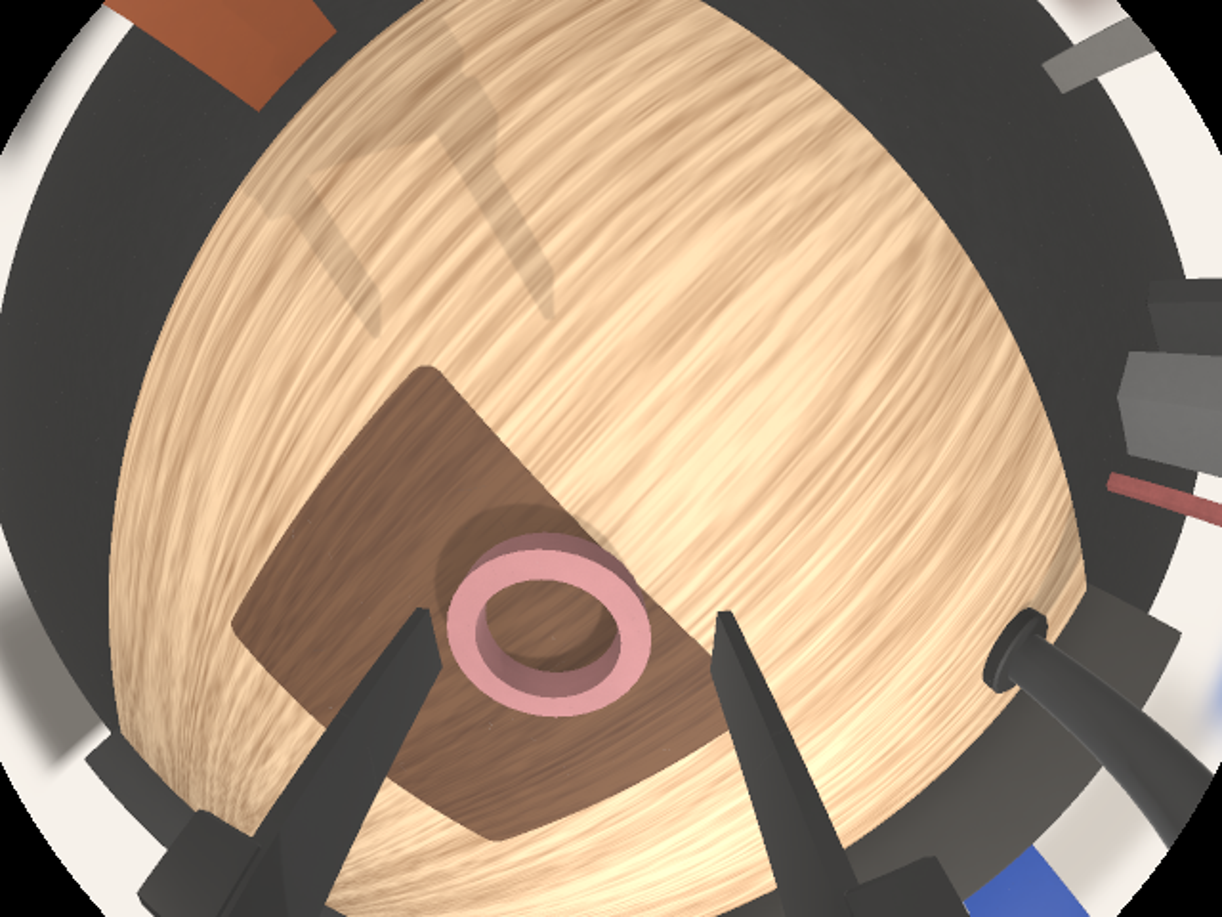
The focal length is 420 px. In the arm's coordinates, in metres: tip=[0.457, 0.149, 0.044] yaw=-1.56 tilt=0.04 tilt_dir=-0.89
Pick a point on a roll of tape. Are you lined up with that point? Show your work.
Roll of tape: pixel (533, 682)
Where the gripper would land: (583, 506)
Error right in the image: about -0.032 m
Error up in the image: about -0.103 m
Image right, in the arm's axes = (cos(yaw), sin(yaw)) = (cos(-1.56), sin(-1.56)) = (0.011, -1.000)
Image up, in the arm's axes = (-sin(yaw), cos(yaw)) = (1.000, 0.011)
Move = error right * image right + error up * image up = -0.032 * (0.011, -1.000) + (-0.103) * (1.000, 0.011) = (-0.103, 0.031) m
Target = tip + move = (0.457, 0.149) + (-0.103, 0.031) = (0.354, 0.180) m
Distance to move = sqrt((-0.103)^2 + 0.031^2) = 0.108 m
Lined up (within 0.02 m)? 0.108 >= 0.02, so no
